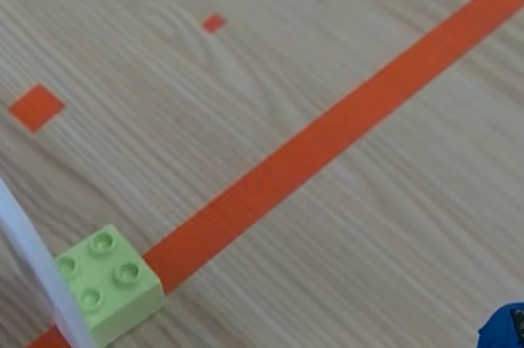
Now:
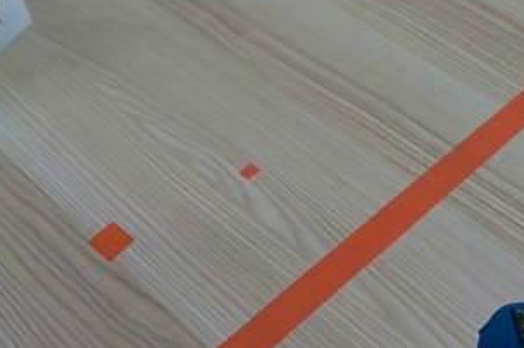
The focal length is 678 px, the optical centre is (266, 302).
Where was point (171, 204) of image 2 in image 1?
[114, 62]
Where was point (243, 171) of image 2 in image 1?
[206, 23]
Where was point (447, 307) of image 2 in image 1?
[457, 194]
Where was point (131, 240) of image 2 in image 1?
[62, 106]
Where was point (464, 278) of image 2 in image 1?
[480, 158]
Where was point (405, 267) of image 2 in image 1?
[406, 144]
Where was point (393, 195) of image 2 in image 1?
[395, 54]
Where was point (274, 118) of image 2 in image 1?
out of view
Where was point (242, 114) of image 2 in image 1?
out of view
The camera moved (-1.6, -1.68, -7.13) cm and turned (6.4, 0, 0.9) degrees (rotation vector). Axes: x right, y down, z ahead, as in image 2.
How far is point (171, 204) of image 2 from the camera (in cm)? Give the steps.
Match in image 1: (114, 62)
Lens distortion: small
With the camera's turn undone = (114, 62) rotated by (-6.4, 0, -0.9) degrees = (116, 147)
Shift in y = 147 - 204 = -57 px
Pixels from centre = 147 - 302 = -155 px
Depth = (focal length · move down - pixels from centre · move ahead) / shift = (678 · (-1.68) - (-155) · (-7.13)) / (-57) = (-1139.04 - 1105.15) / (-57) = -2244.19 / (-57) = 39.4 cm
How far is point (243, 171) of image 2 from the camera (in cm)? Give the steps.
Match in image 1: (206, 23)
Lens distortion: small
With the camera's turn undone = (206, 23) rotated by (-6.4, 0, -0.9) degrees = (205, 109)
Shift in y = 109 - 171 = -62 px
Pixels from centre = 109 - 302 = -193 px
Depth = (focal length · move down - pixels from centre · move ahead) / shift = (678 · (-1.68) - (-193) · (-7.13)) / (-62) = (-1139.04 - 1376.09) / (-62) = -2515.13 / (-62) = 40.6 cm
